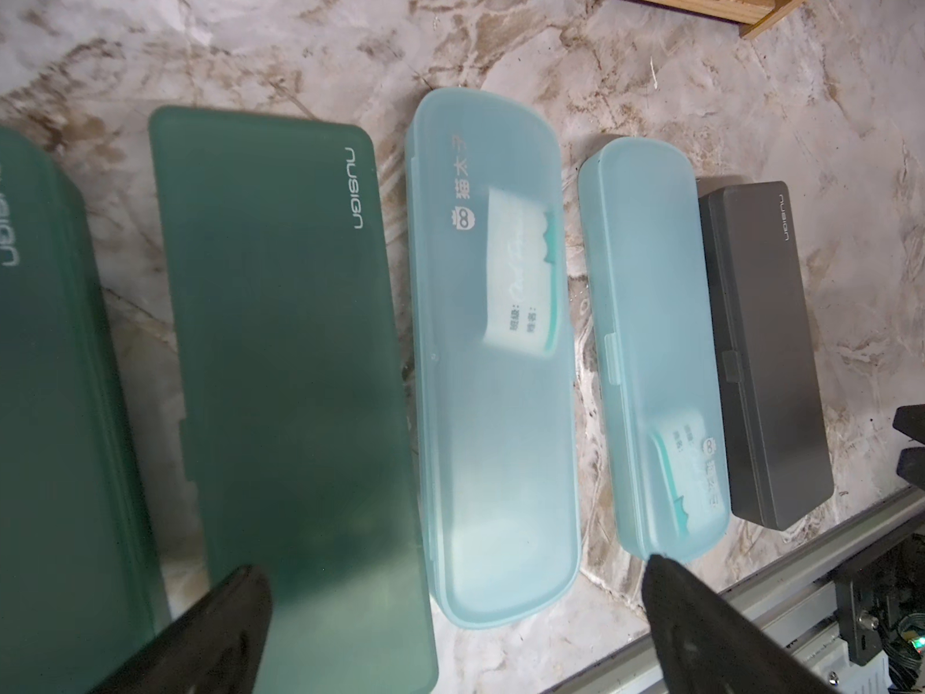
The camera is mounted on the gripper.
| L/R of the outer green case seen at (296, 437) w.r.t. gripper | left |
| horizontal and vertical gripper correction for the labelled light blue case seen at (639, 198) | right: 0.10 m, up: 0.07 m |
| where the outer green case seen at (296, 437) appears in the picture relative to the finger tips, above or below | above |
